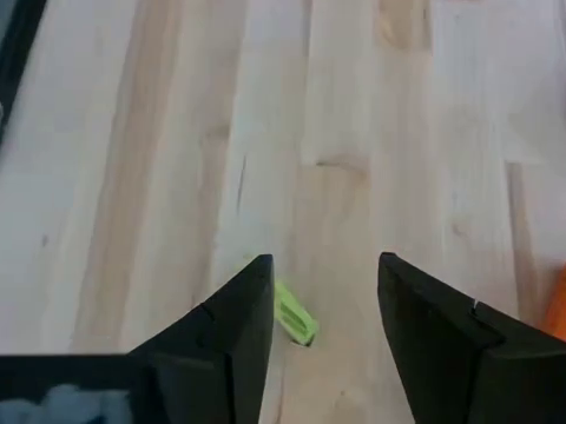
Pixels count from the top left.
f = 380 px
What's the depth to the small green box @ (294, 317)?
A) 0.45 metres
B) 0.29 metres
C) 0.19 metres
C) 0.19 metres
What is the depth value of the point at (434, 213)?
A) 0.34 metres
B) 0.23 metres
B) 0.23 metres
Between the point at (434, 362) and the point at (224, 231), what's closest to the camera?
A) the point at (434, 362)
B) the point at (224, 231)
A) the point at (434, 362)
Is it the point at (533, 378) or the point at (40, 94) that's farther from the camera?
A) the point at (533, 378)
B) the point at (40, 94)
B) the point at (40, 94)
